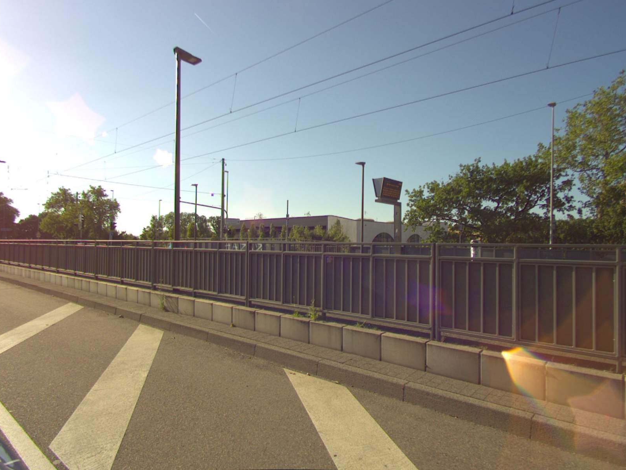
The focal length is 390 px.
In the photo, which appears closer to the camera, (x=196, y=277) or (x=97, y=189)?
(x=196, y=277)

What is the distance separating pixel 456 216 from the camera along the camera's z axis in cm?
3299

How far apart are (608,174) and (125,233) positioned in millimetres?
77353

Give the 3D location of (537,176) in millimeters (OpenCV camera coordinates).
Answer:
(15383, -3882, 27868)

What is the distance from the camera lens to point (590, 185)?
25636 mm

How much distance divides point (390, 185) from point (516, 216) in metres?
19.5

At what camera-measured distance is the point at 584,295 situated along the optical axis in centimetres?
326

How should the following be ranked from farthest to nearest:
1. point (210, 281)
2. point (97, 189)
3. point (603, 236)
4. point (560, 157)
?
1. point (97, 189)
2. point (560, 157)
3. point (603, 236)
4. point (210, 281)

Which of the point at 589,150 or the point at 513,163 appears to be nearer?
the point at 589,150

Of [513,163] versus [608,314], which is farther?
[513,163]

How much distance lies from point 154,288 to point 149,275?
0.28 m

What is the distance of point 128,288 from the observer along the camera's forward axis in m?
7.94

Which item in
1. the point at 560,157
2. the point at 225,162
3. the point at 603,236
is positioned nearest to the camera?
the point at 603,236

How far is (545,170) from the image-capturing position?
29.3 metres

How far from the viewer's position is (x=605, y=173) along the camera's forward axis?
25.3 meters

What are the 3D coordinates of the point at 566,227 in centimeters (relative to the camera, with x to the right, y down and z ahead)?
(1590, -46, 2557)

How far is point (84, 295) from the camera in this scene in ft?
29.0

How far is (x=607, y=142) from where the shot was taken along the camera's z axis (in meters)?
23.4

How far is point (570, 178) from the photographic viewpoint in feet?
94.6

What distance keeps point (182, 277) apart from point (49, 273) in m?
6.97

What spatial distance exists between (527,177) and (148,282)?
1097 inches

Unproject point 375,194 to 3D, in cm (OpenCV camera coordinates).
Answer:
(247, -159, 1593)

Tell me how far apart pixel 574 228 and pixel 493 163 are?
7396 millimetres
